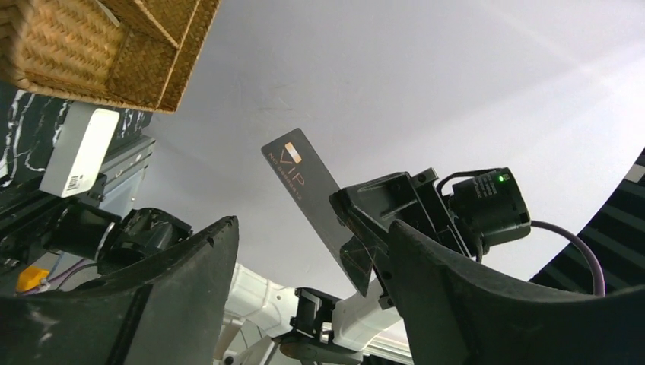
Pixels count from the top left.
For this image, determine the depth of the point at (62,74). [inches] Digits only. 11.7
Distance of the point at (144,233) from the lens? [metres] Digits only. 0.397
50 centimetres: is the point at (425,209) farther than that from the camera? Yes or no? no
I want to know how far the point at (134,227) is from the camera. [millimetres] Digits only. 402
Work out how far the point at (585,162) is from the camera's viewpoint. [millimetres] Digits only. 744
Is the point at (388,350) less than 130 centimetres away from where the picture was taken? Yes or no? yes
